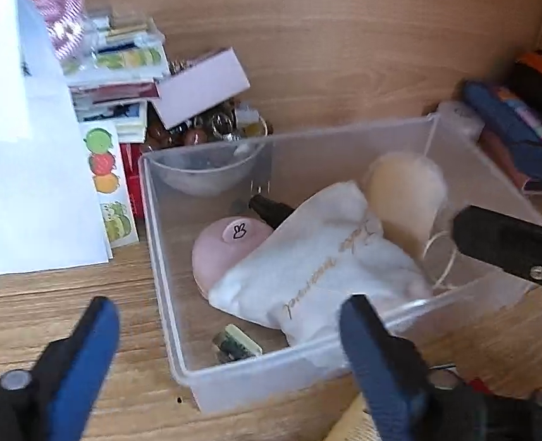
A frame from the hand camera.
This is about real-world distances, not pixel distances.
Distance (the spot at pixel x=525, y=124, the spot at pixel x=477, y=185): 16.1 centimetres
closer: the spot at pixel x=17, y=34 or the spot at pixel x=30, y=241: The spot at pixel x=17, y=34
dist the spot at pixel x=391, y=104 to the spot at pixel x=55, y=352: 43.1 centimetres
